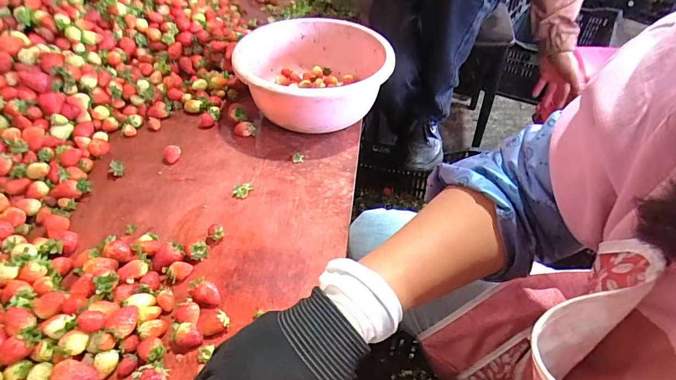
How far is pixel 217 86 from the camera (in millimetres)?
710

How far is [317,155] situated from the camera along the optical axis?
0.61 meters

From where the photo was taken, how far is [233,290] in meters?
0.44

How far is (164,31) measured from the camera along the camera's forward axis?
710mm

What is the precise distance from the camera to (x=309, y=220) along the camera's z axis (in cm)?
51.6

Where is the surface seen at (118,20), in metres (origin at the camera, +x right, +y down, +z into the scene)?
(-0.394, -0.304, 0.685)

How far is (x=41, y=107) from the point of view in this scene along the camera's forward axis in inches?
22.96

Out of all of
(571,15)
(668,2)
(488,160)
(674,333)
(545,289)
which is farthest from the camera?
(668,2)

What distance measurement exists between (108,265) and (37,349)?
99 mm

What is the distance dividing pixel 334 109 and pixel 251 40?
8.32 inches

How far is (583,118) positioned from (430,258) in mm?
142

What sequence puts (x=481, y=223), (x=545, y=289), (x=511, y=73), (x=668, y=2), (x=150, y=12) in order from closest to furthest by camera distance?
(x=481, y=223)
(x=545, y=289)
(x=150, y=12)
(x=511, y=73)
(x=668, y=2)

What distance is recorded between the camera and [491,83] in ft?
3.67

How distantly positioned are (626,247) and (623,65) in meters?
0.11

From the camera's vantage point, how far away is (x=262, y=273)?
0.46 m

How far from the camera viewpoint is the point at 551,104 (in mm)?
991

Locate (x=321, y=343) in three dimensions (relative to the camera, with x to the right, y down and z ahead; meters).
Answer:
(-0.010, 0.097, 0.241)

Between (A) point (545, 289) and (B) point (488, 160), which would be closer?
(B) point (488, 160)

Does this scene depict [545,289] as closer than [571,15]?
Yes

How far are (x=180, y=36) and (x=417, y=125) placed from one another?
55.3 cm

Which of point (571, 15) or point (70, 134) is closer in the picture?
point (70, 134)

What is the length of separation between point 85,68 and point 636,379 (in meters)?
0.77

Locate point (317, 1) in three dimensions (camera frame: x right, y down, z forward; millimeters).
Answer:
(-56, -512, 1035)
